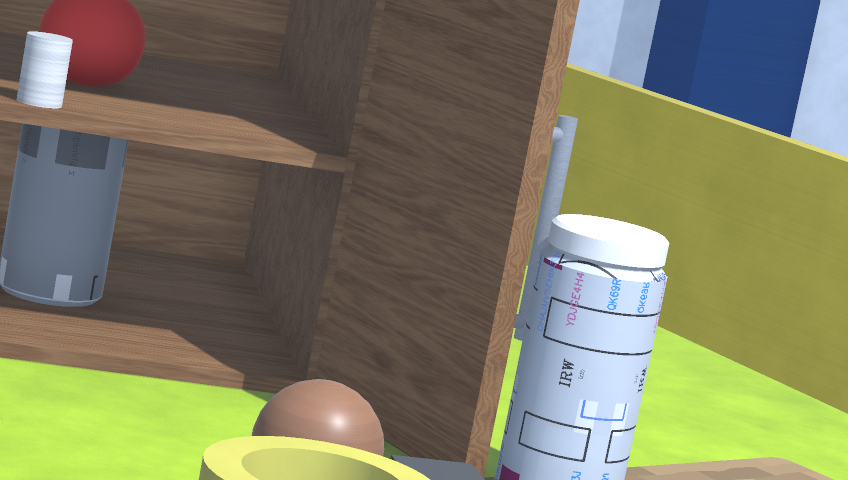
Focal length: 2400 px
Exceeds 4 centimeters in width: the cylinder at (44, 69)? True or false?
false
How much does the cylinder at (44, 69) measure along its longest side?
4 centimeters
